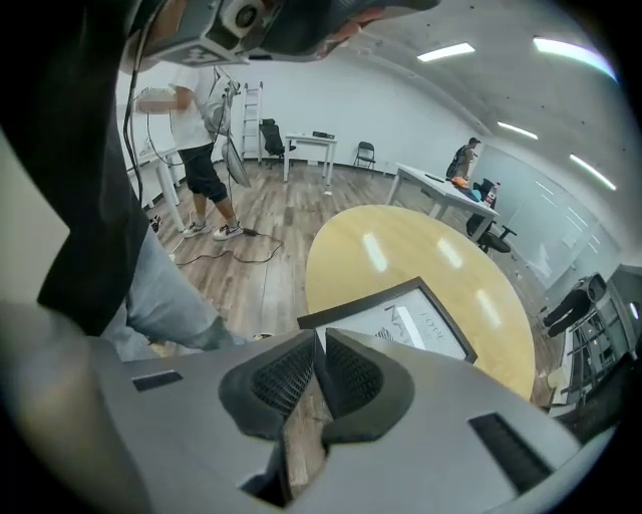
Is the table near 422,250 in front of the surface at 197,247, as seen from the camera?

yes

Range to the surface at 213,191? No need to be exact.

101 cm

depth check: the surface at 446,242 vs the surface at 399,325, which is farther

the surface at 446,242

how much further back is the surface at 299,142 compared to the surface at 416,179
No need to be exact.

111 cm

